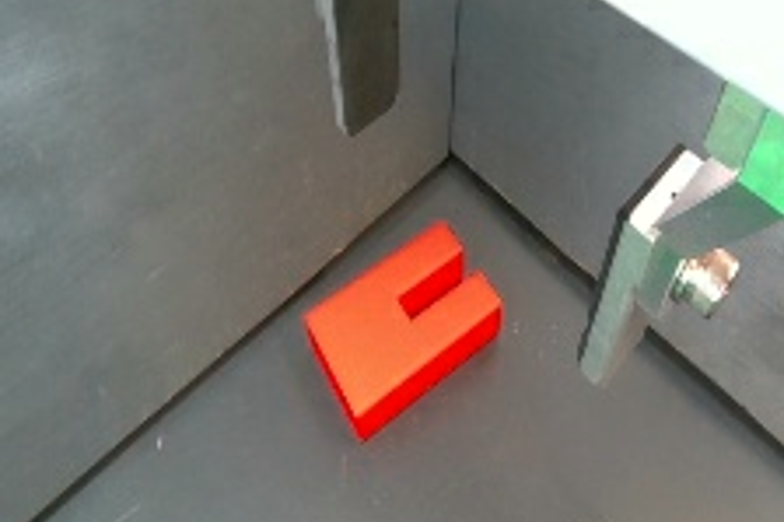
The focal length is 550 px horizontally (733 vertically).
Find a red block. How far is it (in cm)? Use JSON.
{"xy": [390, 334], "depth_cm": 31.6}
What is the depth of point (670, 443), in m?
0.31
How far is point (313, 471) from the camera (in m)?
0.30
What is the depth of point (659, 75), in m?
0.33
